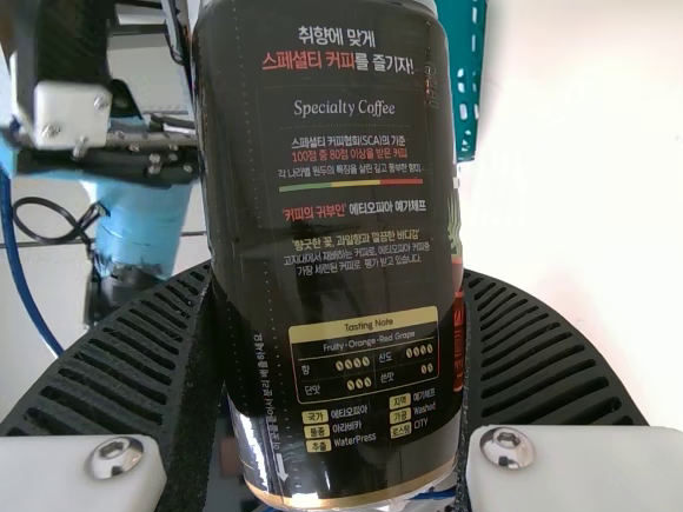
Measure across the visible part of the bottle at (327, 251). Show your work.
Physical span ≈ 5.4 cm
Opposite edges: (211, 260), (460, 242)
Span in pixels = √((460 − 211)² + (260 − 242)²) = 250 px
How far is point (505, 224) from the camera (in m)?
0.475
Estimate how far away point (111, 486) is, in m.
0.058
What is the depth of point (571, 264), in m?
0.384
